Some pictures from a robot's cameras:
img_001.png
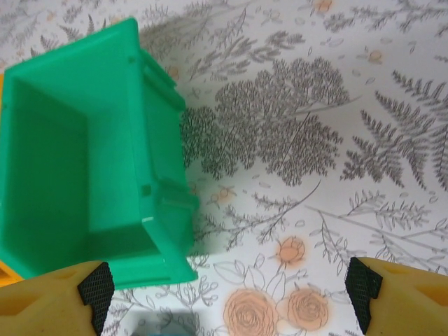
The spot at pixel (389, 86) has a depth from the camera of 201 mm.
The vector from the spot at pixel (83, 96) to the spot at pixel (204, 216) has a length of 155 mm.
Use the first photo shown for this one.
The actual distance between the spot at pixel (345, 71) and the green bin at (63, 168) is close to 250 mm.
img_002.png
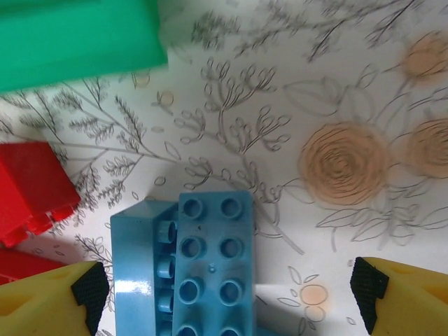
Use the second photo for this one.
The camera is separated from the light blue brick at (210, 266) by 109 mm.
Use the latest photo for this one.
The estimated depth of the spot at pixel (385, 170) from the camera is 122 mm.
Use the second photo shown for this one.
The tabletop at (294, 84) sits 124 mm from the camera.
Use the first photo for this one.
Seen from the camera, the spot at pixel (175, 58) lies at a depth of 266 mm.
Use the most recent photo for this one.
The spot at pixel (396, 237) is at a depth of 124 mm.
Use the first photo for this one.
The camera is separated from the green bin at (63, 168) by 238 mm.
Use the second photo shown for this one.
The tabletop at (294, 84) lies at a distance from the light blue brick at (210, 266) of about 87 mm.
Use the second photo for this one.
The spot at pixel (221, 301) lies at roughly 102 mm from the camera.
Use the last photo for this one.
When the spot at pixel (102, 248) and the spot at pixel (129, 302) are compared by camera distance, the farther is the spot at pixel (102, 248).
